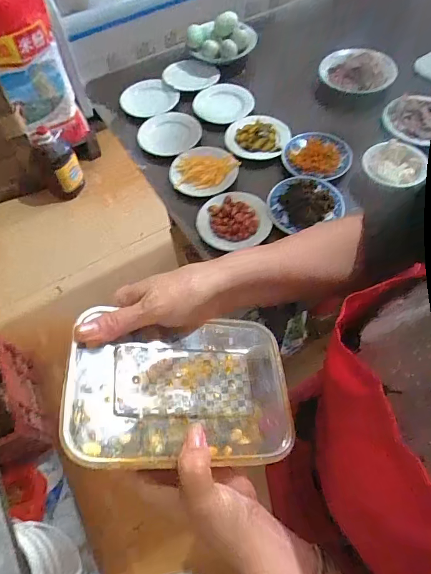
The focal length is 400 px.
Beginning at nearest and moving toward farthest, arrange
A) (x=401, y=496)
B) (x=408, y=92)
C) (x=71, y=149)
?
(x=401, y=496)
(x=408, y=92)
(x=71, y=149)

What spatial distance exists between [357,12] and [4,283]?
1.484m

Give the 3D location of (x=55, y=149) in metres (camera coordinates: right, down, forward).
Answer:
(-0.593, -0.510, 1.483)

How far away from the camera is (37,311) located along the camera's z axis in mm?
1463

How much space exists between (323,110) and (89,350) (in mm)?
731

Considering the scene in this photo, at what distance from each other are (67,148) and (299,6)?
95.3 centimetres

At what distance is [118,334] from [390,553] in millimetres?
222

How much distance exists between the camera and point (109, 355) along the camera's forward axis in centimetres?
29.4

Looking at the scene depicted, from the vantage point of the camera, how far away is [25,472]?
1127mm

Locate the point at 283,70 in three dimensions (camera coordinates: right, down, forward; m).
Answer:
(0.166, -0.527, 0.973)

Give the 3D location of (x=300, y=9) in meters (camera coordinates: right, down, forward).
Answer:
(0.195, -0.636, 0.918)

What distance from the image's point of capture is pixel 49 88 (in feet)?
4.424

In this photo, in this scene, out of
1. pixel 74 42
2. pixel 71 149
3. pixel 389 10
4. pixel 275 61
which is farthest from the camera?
pixel 71 149

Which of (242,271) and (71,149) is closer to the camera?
(242,271)

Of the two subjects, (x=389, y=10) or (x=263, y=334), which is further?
(x=389, y=10)

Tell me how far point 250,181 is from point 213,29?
37.8cm

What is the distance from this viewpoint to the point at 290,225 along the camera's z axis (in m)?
0.670

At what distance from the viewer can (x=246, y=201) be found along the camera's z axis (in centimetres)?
68.8

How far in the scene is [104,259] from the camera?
1533 millimetres

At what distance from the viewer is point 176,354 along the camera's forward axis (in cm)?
31.5

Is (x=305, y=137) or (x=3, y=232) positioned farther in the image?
(x=3, y=232)

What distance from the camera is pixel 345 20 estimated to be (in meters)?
0.998

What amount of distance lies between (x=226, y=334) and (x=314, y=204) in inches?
16.33
